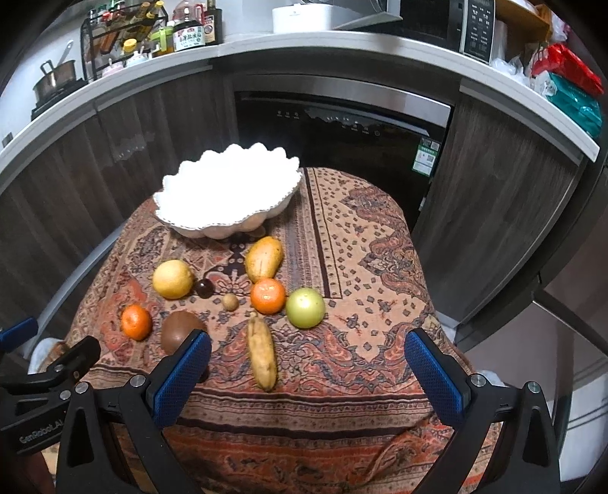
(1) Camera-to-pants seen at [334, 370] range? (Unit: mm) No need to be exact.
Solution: The camera can't see the pants from here.
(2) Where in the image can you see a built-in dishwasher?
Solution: [342, 129]
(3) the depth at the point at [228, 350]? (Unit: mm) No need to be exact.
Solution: 263 millimeters
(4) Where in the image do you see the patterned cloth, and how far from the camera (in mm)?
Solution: [361, 247], 376 millimeters
